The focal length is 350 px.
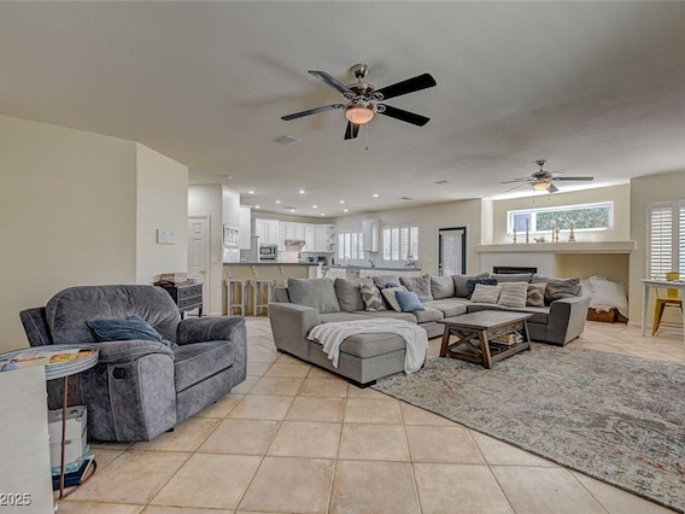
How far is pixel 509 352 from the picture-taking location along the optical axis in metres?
3.90

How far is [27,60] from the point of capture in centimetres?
253

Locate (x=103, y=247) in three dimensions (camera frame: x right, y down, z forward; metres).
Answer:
(-2.82, -0.11, 4.16)

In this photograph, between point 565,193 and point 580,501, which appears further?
point 565,193

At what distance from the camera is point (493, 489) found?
5.71 ft

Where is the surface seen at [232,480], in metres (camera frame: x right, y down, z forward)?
(-0.57, 1.17, 1.82)

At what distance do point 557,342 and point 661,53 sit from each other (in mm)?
3356

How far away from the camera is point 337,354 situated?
3255 millimetres

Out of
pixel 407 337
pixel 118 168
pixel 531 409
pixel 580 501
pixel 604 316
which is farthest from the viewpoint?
pixel 604 316

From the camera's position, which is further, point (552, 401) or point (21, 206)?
point (21, 206)

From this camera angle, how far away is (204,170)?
5742mm

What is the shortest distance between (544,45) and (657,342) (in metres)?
4.72

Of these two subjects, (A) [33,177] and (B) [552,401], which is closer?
(B) [552,401]

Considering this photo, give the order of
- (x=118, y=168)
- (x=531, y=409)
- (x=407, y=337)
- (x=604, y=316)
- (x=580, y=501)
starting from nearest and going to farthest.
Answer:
(x=580, y=501)
(x=531, y=409)
(x=407, y=337)
(x=118, y=168)
(x=604, y=316)

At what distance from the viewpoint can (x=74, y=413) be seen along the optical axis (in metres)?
1.93

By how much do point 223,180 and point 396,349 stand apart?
4.77 meters

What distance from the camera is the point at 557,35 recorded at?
83.9 inches

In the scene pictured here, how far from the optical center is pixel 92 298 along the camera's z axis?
2562 millimetres

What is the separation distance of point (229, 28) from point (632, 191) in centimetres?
687

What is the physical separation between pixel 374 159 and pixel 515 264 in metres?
4.48

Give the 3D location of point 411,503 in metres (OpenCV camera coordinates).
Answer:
(0.33, 1.17, 1.64)

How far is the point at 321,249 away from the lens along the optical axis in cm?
1222

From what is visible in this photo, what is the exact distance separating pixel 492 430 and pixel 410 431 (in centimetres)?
55
